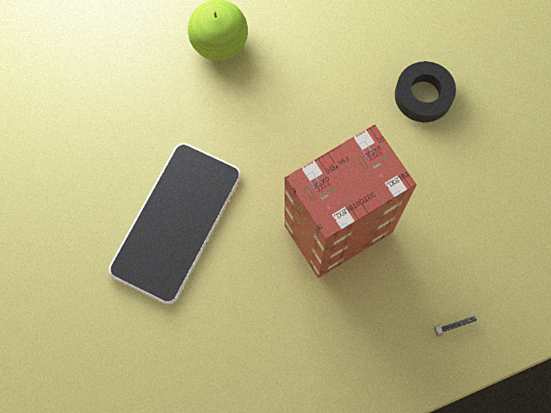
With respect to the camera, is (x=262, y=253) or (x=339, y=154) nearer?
(x=339, y=154)

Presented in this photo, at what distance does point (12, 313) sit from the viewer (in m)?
0.847

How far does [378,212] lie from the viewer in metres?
0.719

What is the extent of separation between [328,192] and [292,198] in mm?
40

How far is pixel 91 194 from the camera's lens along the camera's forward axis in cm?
88.0

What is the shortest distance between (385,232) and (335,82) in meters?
0.181

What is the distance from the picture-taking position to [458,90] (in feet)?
2.980

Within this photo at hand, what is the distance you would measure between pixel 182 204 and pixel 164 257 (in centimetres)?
5.8

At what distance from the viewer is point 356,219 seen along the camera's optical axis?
70.0 centimetres

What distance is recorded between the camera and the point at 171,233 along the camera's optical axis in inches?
33.84

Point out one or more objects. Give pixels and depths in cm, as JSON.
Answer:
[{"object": "box", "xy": [346, 200], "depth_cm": 70.5}]

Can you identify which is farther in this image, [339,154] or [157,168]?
[157,168]

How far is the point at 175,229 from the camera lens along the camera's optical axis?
2.824 feet

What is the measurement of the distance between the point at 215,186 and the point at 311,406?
240 mm

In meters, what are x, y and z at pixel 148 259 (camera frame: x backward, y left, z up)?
(-0.852, 0.127, -0.053)

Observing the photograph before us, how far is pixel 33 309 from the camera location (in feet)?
2.782

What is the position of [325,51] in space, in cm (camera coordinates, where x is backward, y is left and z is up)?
(-92.2, -5.5, 16.9)

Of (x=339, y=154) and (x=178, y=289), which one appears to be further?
(x=178, y=289)
